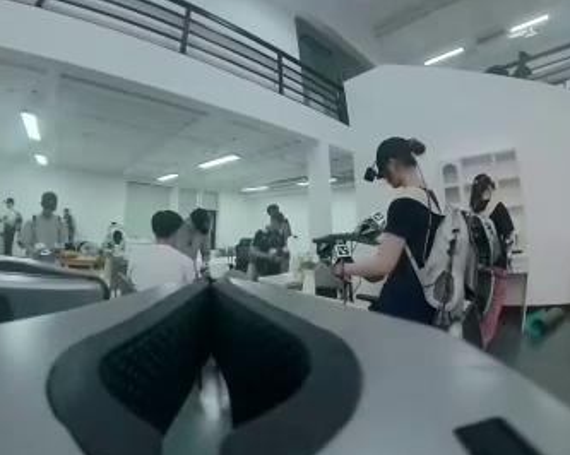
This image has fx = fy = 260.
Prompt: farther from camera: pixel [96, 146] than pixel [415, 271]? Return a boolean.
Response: True

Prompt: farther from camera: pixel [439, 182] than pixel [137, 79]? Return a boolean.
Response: True

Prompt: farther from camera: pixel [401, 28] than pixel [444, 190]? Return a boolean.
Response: True

